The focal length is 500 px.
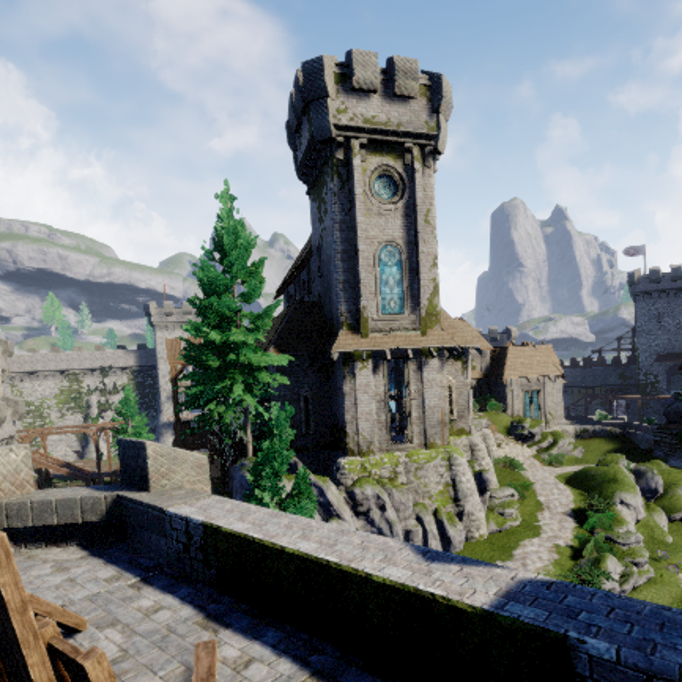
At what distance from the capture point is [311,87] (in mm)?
26514

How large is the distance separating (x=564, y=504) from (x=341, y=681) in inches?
1162

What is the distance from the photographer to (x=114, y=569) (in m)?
8.86

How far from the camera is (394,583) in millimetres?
4964

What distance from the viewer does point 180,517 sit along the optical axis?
8244mm

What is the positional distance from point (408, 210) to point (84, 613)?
24471 mm

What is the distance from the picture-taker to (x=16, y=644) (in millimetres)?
3788

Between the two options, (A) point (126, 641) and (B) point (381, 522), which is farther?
(B) point (381, 522)

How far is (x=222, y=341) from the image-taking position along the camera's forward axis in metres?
24.1

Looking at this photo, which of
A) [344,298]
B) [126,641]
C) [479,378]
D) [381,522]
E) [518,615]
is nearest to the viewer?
[518,615]

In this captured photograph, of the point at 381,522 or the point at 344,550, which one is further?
the point at 381,522

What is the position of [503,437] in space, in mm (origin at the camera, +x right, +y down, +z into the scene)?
(15028, 8851, 44183)

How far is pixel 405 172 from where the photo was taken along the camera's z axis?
91.7 ft

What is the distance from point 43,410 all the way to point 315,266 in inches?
2567

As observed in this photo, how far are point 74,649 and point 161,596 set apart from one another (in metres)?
3.29

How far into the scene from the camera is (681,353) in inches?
2482

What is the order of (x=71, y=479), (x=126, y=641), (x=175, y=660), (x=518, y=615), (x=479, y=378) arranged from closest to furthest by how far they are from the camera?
(x=518, y=615) → (x=175, y=660) → (x=126, y=641) → (x=479, y=378) → (x=71, y=479)

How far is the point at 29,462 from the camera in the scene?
10808 millimetres

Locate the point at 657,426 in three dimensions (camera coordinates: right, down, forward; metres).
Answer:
(33.01, 8.79, 48.19)

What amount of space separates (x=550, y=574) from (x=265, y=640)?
20.6 meters

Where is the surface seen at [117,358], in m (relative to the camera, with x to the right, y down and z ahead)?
(-33.44, 3.09, 81.85)

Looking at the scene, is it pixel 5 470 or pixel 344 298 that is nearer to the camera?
pixel 5 470

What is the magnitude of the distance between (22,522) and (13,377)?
79855mm
